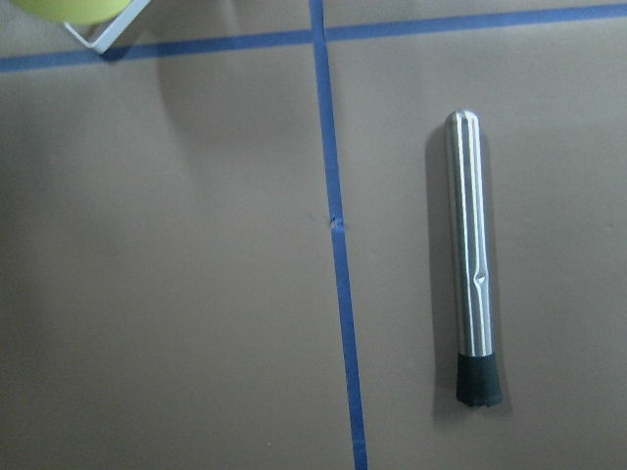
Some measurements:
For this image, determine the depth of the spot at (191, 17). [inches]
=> 12.7
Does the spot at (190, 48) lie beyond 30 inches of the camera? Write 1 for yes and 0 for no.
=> 0
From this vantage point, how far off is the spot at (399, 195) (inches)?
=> 13.3
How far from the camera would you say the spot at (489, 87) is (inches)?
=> 13.3
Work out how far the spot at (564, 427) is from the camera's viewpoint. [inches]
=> 14.0
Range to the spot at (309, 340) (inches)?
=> 13.5
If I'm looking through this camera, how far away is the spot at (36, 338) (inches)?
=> 13.1
